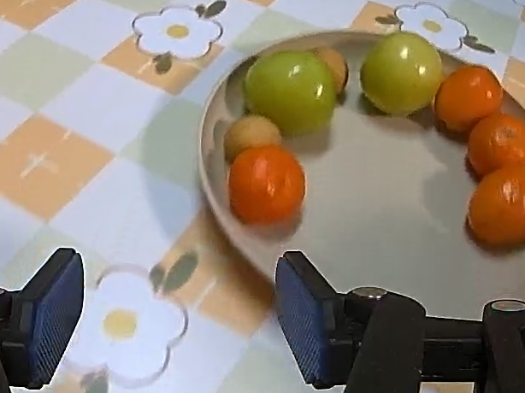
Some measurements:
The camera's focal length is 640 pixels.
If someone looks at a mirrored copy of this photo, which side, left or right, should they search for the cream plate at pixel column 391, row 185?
left
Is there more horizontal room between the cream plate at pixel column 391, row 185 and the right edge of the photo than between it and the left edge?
no
